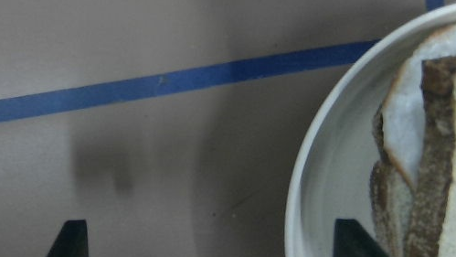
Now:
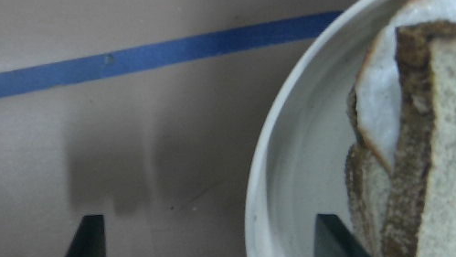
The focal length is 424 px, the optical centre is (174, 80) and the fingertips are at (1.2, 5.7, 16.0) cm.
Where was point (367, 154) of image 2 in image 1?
[392, 170]
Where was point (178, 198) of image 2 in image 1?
[220, 206]
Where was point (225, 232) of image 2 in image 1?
[261, 238]
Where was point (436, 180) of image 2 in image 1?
[455, 194]
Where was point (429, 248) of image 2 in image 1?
[448, 254]
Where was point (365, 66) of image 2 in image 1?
[391, 92]
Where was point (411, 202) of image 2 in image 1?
[433, 213]
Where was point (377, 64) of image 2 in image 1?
[402, 91]
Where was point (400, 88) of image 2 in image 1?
[424, 113]
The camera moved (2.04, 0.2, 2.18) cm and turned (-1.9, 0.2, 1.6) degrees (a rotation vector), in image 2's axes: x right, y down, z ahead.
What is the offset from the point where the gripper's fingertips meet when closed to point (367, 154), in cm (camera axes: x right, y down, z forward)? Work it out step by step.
Match in image 1: (392, 170)
Lens distortion: small
Corrected for the turn = (392, 170) rotated by (1.9, -0.2, -1.6) degrees = (391, 149)
Parallax in x = 391 - 367 = 24 px
Pixels from centre = 391 - 174 = 217 px
Depth = (focal length · move right - pixels from centre · move ahead) / parallax = (424 · 2.04 - 217 · 2.18) / 24 = (864.96 - 473.06) / 24 = 391.9 / 24 = 16.3 cm
Right of the camera = (x - centre x) · depth / focal length = (367 - 174) · 16.3 / 424 = 7.4 cm
Down from the camera = (y - centre y) · depth / focal length = (154 - 80) · 16.3 / 424 = 2.8 cm
Offset = (right, down, depth) - fingertips = (7.4, 2.8, 16.3) - (1.2, 5.7, 16.0) = (6.2, -2.9, 0.3) cm
Between the fingers? no
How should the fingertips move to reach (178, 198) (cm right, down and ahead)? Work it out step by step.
Match in image 1: (220, 206)
Lens distortion: small
Corrected for the turn = (220, 206) rotated by (1.9, -0.2, -1.6) degrees = (221, 190)
Parallax in x = 221 - 178 = 43 px
Pixels from centre = 221 - 174 = 47 px
Depth = (focal length · move right - pixels from centre · move ahead) / parallax = (424 · 2.04 - 47 · 2.18) / 43 = (864.96 - 102.46) / 43 = 762.5 / 43 = 17.7 cm
Right of the camera = (x - centre x) · depth / focal length = (178 - 174) · 17.7 / 424 = 0.2 cm
Down from the camera = (y - centre y) · depth / focal length = (198 - 80) · 17.7 / 424 = 4.9 cm
Offset = (right, down, depth) - fingertips = (0.2, 4.9, 17.7) - (1.2, 5.7, 16.0) = (-1.0, -0.8, 1.7) cm
Between the fingers? no
